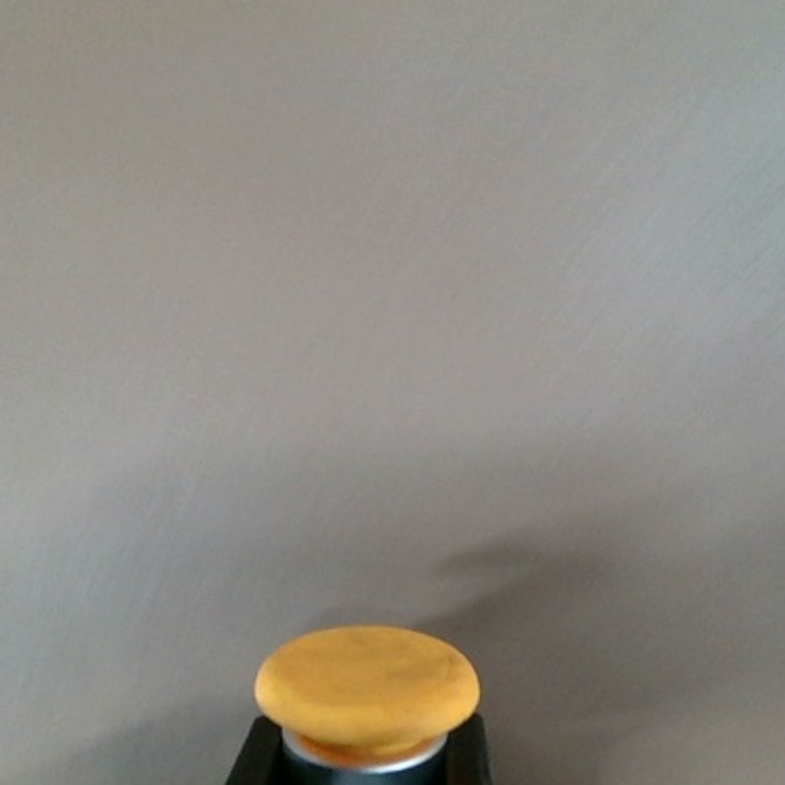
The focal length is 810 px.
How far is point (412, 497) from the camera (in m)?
0.190
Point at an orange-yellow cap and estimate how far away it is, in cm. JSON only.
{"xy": [366, 692], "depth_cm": 13.1}
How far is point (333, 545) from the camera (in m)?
0.194
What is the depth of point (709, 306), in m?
0.176
